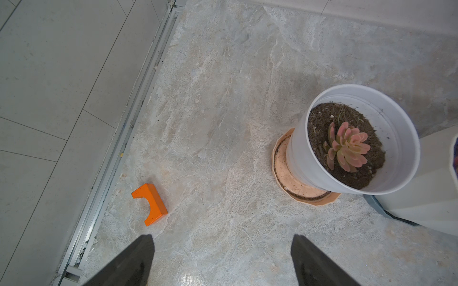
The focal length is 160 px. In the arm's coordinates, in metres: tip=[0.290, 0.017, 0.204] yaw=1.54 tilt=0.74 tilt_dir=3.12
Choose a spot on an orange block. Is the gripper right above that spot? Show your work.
Orange block: pixel (147, 192)
Where the gripper would land: (223, 212)
Offset right in the image: about -0.127 m
Offset up in the image: about 0.032 m
Image right, in the arm's axes = (cos(yaw), sin(yaw)) = (cos(1.54), sin(1.54)) = (0.031, 1.000)
Image up, in the arm's axes = (-sin(yaw), cos(yaw)) = (-1.000, 0.031)
Move = offset right * image right + offset up * image up = -0.127 * (0.031, 1.000) + 0.032 * (-1.000, 0.031) = (-0.036, -0.126) m
Target = tip + move = (0.290, 0.017) + (-0.036, -0.126) = (0.254, -0.109) m
Distance to move = sqrt((-0.036)^2 + (-0.126)^2) = 0.131 m
Lined up (within 0.02 m)? 0.131 >= 0.02, so no
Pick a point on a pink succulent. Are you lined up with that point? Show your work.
Pink succulent: pixel (347, 146)
Where the gripper would land: (223, 212)
Offset right in the image: about 0.161 m
Offset up in the image: about 0.082 m
Image right, in the arm's axes = (cos(yaw), sin(yaw)) = (cos(1.54), sin(1.54)) = (0.031, 1.000)
Image up, in the arm's axes = (-sin(yaw), cos(yaw)) = (-1.000, 0.031)
Move = offset right * image right + offset up * image up = 0.161 * (0.031, 1.000) + 0.082 * (-1.000, 0.031) = (-0.077, 0.164) m
Target = tip + move = (0.290, 0.017) + (-0.077, 0.164) = (0.213, 0.181) m
Distance to move = sqrt((-0.077)^2 + 0.164^2) = 0.181 m
Lined up (within 0.02 m)? 0.181 >= 0.02, so no
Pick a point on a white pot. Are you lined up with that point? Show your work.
White pot: pixel (390, 121)
Where the gripper would land: (223, 212)
Offset right in the image: about 0.219 m
Offset up in the image: about 0.113 m
Image right, in the arm's axes = (cos(yaw), sin(yaw)) = (cos(1.54), sin(1.54)) = (0.031, 1.000)
Image up, in the arm's axes = (-sin(yaw), cos(yaw)) = (-1.000, 0.031)
Move = offset right * image right + offset up * image up = 0.219 * (0.031, 1.000) + 0.113 * (-1.000, 0.031) = (-0.106, 0.223) m
Target = tip + move = (0.290, 0.017) + (-0.106, 0.223) = (0.184, 0.240) m
Distance to move = sqrt((-0.106)^2 + 0.223^2) = 0.247 m
Lined up (within 0.02 m)? 0.247 >= 0.02, so no
